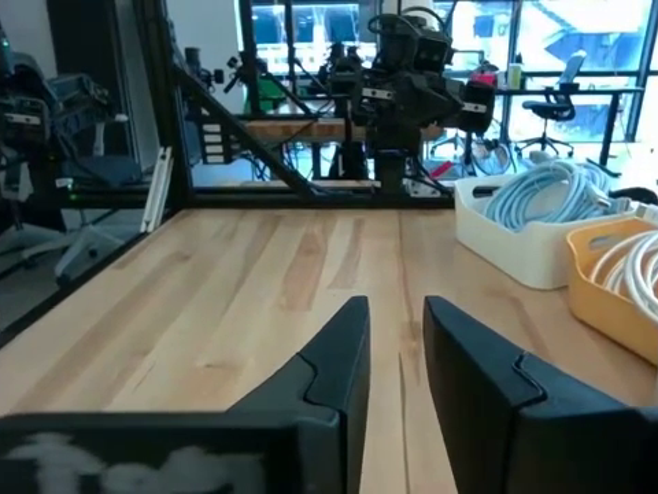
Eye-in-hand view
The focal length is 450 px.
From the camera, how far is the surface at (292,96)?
1.943m
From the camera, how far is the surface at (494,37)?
3.991m
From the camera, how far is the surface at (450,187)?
0.763m
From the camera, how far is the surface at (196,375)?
0.374m
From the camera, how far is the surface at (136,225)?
0.827m
